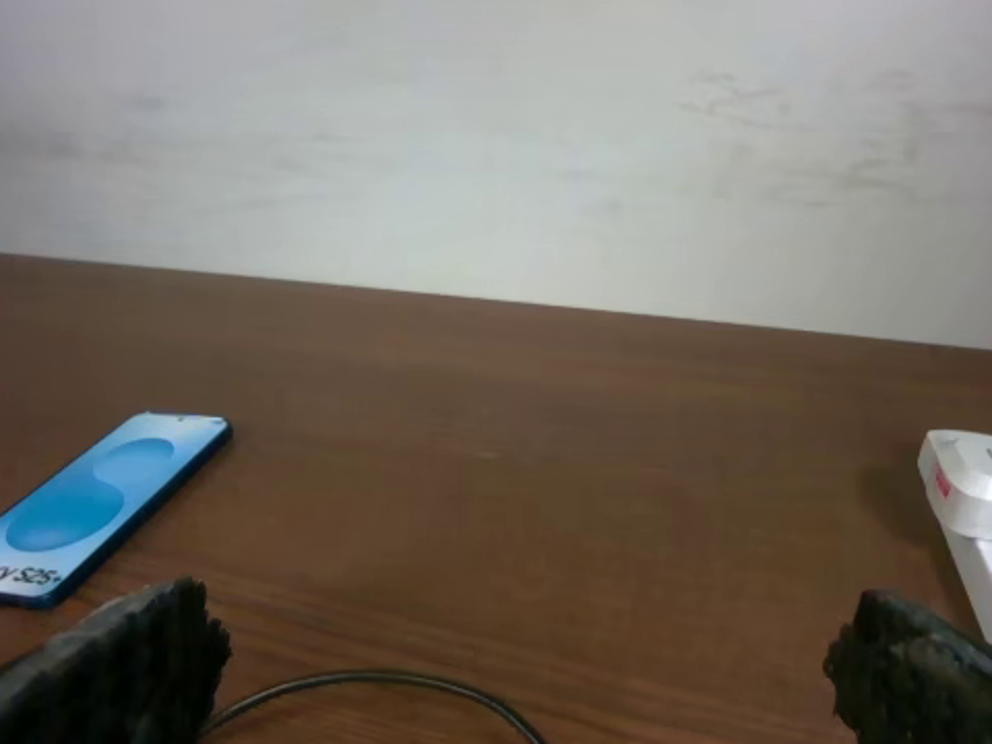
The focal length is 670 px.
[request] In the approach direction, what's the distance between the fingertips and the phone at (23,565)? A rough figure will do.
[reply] 19 cm
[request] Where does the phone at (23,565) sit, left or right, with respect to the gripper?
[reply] Left
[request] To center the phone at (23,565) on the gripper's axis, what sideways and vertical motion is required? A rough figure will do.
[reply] Left by 26 cm; down by 16 cm
